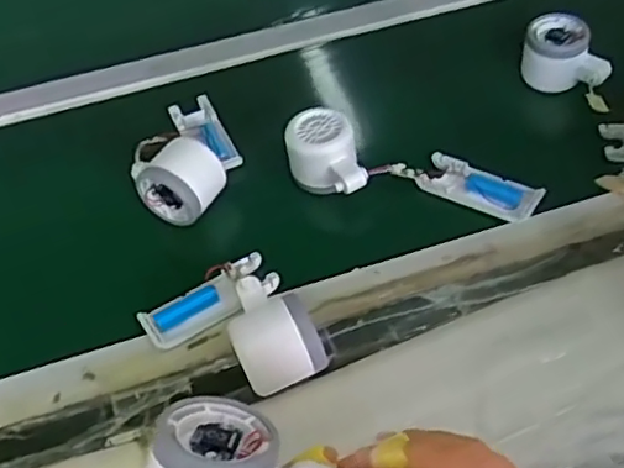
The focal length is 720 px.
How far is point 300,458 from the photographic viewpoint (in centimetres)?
35.8

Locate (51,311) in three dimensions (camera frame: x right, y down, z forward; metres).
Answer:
(-0.289, 0.088, 0.824)

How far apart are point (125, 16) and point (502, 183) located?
63.8cm

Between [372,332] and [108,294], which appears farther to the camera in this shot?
[108,294]

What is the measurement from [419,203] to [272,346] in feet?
0.68

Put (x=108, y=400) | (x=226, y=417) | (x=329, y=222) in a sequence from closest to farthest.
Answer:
(x=226, y=417) → (x=108, y=400) → (x=329, y=222)

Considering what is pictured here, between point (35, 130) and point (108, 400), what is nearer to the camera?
point (108, 400)

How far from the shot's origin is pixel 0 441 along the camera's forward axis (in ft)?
1.67

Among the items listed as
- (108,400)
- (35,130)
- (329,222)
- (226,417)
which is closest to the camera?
(226,417)

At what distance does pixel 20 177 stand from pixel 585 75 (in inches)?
23.45

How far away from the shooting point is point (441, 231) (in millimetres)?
627

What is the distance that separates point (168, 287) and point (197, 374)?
1.088 ft

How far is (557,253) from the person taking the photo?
549mm

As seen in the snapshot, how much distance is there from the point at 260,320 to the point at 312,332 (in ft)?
0.12

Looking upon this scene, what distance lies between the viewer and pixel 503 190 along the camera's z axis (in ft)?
1.95

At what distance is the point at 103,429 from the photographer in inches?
19.87

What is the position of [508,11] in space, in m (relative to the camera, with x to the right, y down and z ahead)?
(0.227, -0.255, 0.824)

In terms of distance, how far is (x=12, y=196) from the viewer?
81.1cm

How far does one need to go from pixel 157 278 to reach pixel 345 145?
1.112ft

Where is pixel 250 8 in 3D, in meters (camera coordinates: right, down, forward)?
(-0.078, -0.292, 0.956)

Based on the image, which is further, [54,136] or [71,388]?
[54,136]

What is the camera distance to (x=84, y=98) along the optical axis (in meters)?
0.82

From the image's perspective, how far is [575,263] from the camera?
54.8cm
